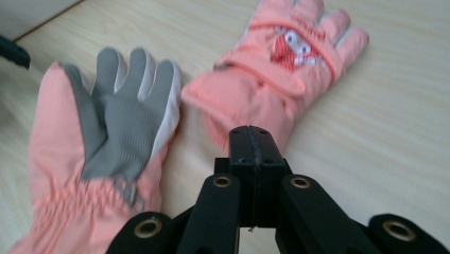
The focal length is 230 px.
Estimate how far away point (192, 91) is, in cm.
17.4
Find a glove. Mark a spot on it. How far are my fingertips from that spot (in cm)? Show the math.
Where the fingertips would meet: at (242, 140), depth: about 11.2 cm
Glove: at (102, 131), depth: about 17.0 cm
Forward = object depth - fingertip depth = 17.0 - 11.2 = 5.8 cm
Right of the fingertips: about -9.9 cm
Down from the fingertips: about -0.3 cm
Distance = sqrt(forward^2 + right^2 + down^2) = sqrt(5.8^2 + (-9.9)^2 + (-0.3)^2) = 11.5 cm
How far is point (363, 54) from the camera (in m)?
0.23
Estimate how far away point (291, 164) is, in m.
0.18
